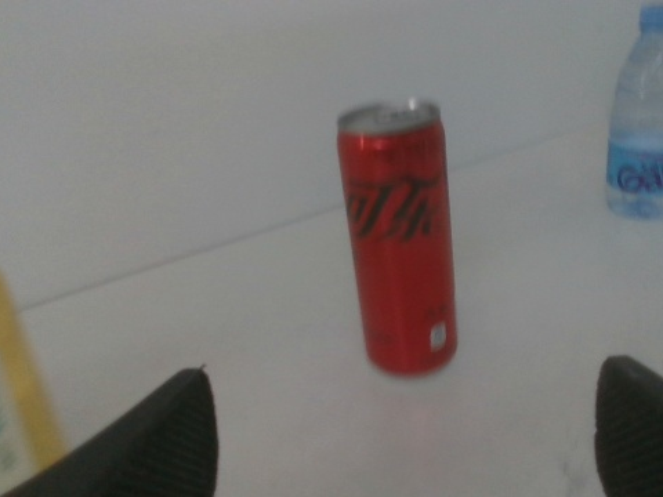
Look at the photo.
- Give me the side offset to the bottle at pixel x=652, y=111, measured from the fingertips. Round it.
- right 0.19 meters
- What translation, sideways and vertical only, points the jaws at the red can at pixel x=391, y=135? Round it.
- left 0.00 meters, up 0.02 meters
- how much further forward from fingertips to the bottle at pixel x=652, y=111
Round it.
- 0.37 meters
